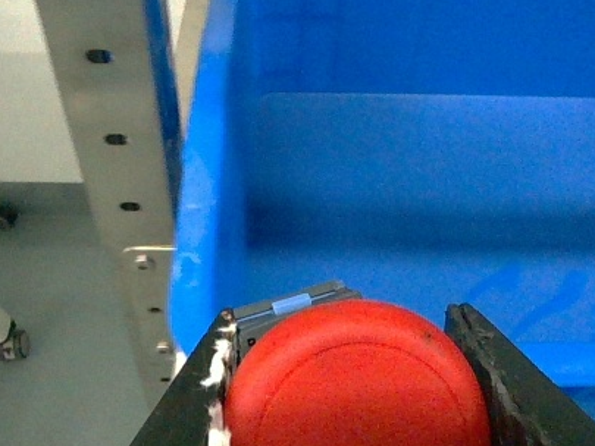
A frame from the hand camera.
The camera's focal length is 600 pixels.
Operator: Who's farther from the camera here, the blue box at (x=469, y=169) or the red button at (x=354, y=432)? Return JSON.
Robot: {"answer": "blue box"}
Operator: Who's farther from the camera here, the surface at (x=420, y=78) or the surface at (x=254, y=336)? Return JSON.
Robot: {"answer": "surface at (x=420, y=78)"}
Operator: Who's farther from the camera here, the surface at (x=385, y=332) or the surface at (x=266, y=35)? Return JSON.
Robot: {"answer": "surface at (x=266, y=35)"}
